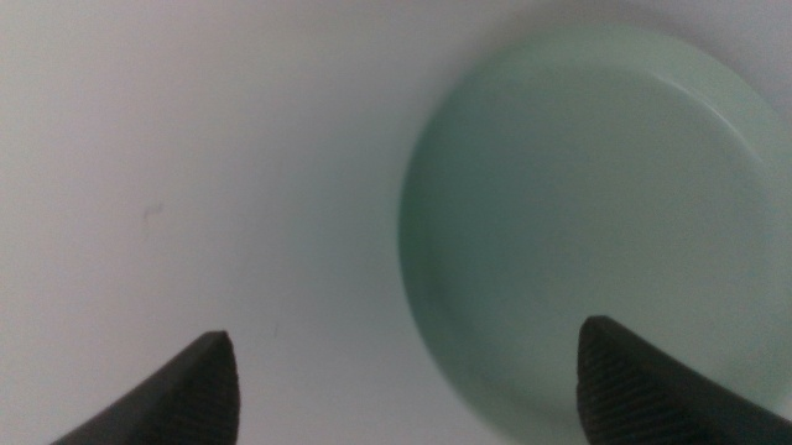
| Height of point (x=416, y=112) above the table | 0 cm |
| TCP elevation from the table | 12 cm |
